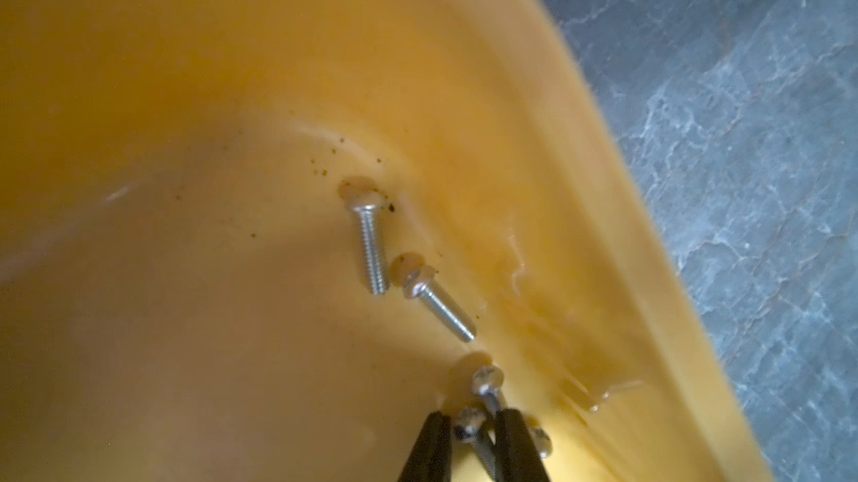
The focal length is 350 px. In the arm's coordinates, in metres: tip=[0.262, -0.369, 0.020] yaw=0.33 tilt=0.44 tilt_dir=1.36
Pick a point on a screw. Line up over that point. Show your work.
Screw: at (468, 423)
Where the gripper would land: (464, 436)
Error right in the image: about 0.001 m
Error up in the image: about 0.004 m
Image right, in the arm's axes = (cos(yaw), sin(yaw)) = (cos(0.33), sin(0.33)) = (0.946, 0.324)
Image up, in the arm's axes = (-sin(yaw), cos(yaw)) = (-0.324, 0.946)
Move = error right * image right + error up * image up = 0.001 * (0.946, 0.324) + 0.004 * (-0.324, 0.946) = (0.000, 0.004) m
Target = tip + move = (0.262, -0.369) + (0.000, 0.004) = (0.262, -0.365) m
Distance to move = sqrt(0.000^2 + 0.004^2) = 0.004 m
Lined up to begin with (within 0.02 m)? 0.004 < 0.02, so yes
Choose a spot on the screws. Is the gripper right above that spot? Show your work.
Screws: at (369, 248)
Where the gripper would land: (464, 436)
Error right in the image: about -0.024 m
Error up in the image: about 0.050 m
Image right, in the arm's axes = (cos(yaw), sin(yaw)) = (cos(0.33), sin(0.33)) = (0.946, 0.324)
Image up, in the arm's axes = (-sin(yaw), cos(yaw)) = (-0.324, 0.946)
Move = error right * image right + error up * image up = -0.024 * (0.946, 0.324) + 0.050 * (-0.324, 0.946) = (-0.039, 0.040) m
Target = tip + move = (0.262, -0.369) + (-0.039, 0.040) = (0.223, -0.329) m
Distance to move = sqrt((-0.039)^2 + 0.040^2) = 0.056 m
Lined up (within 0.02 m)? 0.056 >= 0.02, so no
